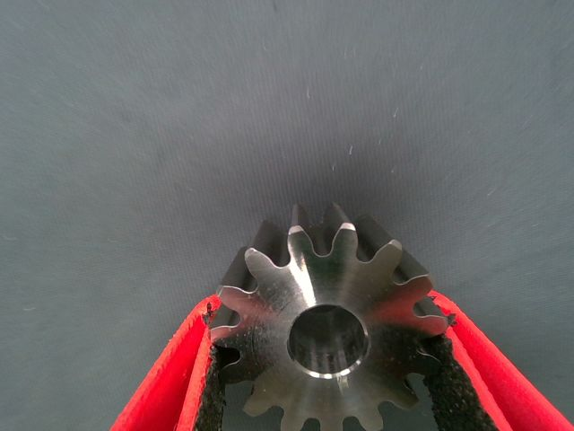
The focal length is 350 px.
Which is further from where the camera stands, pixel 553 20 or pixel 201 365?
pixel 553 20

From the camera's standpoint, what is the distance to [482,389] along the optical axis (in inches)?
2.45

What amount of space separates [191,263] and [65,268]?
4.2cm

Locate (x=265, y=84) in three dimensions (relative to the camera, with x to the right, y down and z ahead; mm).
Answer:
(-8, -36, 99)

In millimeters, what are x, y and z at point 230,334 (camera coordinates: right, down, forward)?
(-13, 25, 70)

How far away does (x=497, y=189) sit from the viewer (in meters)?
0.107

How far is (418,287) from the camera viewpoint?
6.7 cm

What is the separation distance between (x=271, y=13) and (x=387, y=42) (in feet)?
0.110

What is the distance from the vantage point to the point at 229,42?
9.6 centimetres

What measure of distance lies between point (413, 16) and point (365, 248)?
0.068 m

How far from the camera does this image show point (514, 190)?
0.107 meters

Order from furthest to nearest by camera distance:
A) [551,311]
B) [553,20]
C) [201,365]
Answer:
[551,311]
[553,20]
[201,365]

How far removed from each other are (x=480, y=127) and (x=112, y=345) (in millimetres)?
140

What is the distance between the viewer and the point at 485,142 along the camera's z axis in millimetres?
103

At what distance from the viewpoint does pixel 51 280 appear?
113mm

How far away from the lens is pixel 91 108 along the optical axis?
10.0 cm

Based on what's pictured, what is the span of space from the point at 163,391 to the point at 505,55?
11.9 cm

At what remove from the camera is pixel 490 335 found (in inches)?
4.69

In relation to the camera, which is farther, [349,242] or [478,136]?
[478,136]

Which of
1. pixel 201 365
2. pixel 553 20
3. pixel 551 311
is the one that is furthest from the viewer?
pixel 551 311

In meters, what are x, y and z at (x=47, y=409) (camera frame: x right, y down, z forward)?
(-0.090, 0.073, 0.126)

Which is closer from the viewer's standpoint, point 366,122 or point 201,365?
point 201,365
